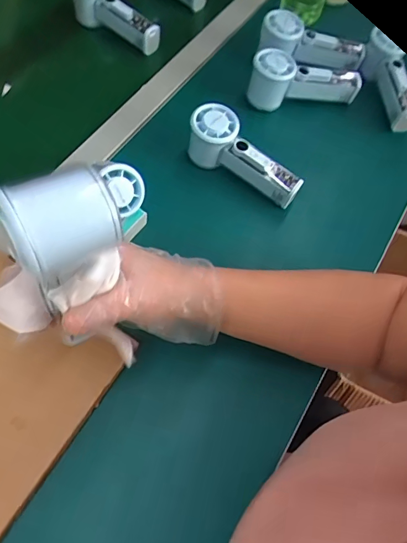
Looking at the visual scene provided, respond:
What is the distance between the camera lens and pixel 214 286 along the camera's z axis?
344mm

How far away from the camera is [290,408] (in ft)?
1.44

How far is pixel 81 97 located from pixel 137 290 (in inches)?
24.43

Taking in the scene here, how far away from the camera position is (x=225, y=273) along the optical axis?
370 millimetres

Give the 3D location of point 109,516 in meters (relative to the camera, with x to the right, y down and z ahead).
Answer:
(-0.088, 0.229, 0.396)

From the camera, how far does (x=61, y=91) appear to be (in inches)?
32.37

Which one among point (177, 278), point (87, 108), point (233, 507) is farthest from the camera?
point (87, 108)

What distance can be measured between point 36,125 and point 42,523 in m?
0.79

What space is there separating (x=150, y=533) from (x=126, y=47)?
640mm

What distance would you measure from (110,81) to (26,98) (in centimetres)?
26.5

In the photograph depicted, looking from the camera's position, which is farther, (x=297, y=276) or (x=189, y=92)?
(x=189, y=92)

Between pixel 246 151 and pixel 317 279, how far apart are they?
0.19m

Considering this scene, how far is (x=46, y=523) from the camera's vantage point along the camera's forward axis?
378 millimetres

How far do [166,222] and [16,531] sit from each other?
0.40m

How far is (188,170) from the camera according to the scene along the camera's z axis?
0.54 meters

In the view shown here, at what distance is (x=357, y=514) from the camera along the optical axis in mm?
251

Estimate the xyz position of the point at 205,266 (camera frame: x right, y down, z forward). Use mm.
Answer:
(2, -5, 364)

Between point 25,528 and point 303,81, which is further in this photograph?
point 303,81

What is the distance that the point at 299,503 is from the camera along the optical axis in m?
0.27

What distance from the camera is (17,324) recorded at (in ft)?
0.98

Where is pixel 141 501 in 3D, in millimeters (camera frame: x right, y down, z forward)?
(-60, 221, 407)

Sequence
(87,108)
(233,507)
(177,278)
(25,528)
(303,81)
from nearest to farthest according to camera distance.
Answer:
(177,278), (25,528), (233,507), (303,81), (87,108)
